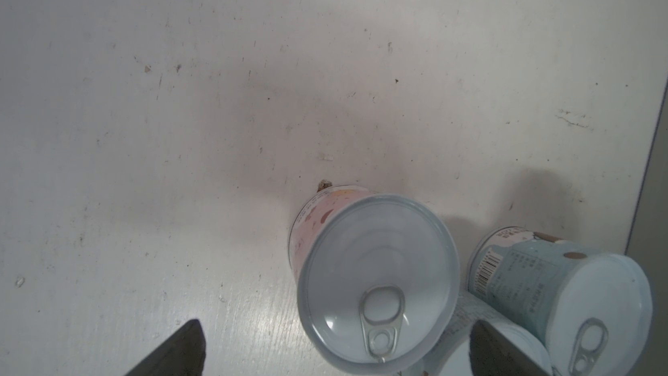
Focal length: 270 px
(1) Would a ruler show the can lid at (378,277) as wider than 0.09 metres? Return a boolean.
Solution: false
